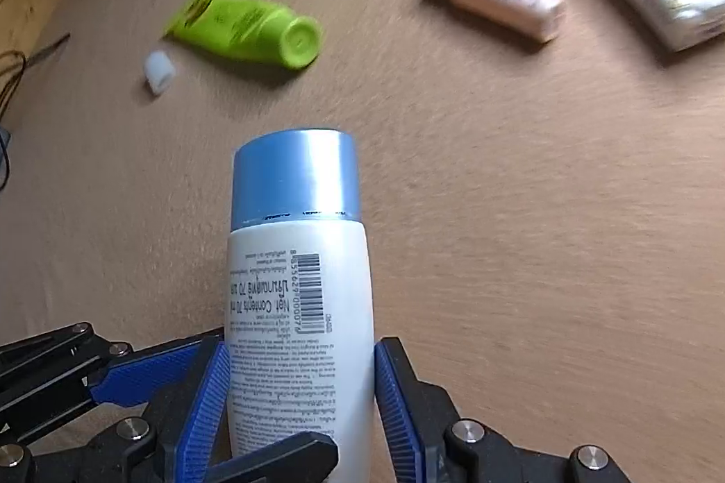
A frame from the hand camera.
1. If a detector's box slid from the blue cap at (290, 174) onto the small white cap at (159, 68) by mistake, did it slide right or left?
left
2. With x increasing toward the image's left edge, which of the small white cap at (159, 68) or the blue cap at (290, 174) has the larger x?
the small white cap
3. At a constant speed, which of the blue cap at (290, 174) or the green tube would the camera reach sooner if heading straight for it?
the blue cap
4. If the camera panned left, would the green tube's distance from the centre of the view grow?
no
